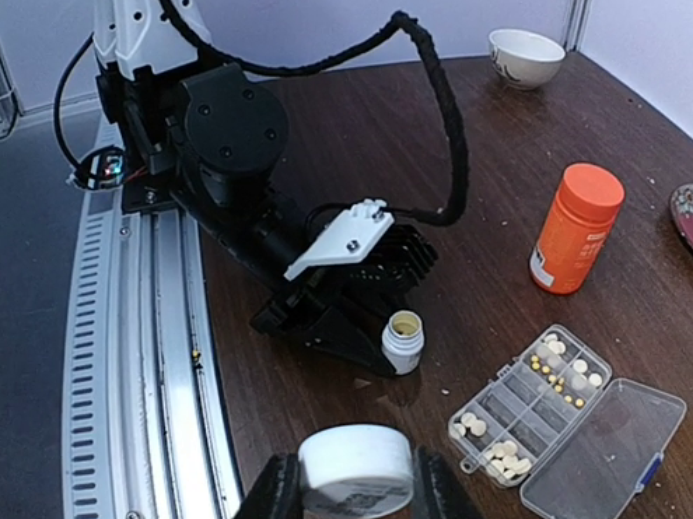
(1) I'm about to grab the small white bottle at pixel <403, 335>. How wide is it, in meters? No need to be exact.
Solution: 0.03 meters
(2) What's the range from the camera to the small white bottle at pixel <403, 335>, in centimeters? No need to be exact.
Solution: 32 centimeters
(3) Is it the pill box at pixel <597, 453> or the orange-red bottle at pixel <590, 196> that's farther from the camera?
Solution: the orange-red bottle
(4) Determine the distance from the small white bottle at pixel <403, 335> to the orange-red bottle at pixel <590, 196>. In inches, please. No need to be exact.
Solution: 7 inches
